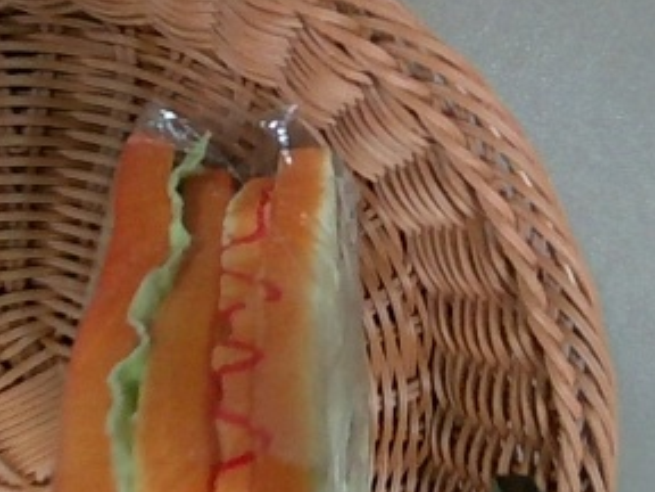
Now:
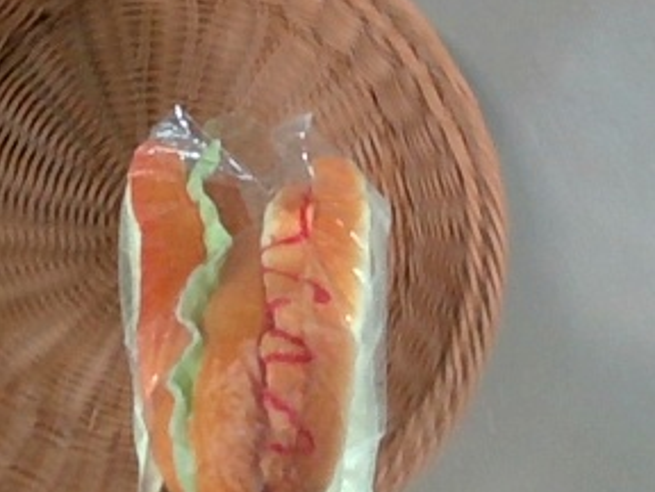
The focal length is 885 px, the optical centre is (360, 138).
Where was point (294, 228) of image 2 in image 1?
moved
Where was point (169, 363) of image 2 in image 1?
moved
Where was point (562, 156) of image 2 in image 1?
[653, 341]
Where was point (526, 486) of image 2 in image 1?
out of view
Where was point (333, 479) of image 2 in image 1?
moved
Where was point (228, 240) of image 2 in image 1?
moved
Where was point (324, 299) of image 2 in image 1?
moved
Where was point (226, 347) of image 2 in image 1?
moved
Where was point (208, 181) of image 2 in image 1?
moved
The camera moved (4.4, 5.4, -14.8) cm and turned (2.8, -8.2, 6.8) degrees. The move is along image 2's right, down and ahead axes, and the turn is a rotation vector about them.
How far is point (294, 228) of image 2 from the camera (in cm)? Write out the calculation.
Match in image 1: it moved, so can't triangulate
Depth by eye ≈ 18.0 cm
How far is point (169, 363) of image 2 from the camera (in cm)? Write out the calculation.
Match in image 1: it moved, so can't triangulate
Depth by eye ≈ 16.1 cm
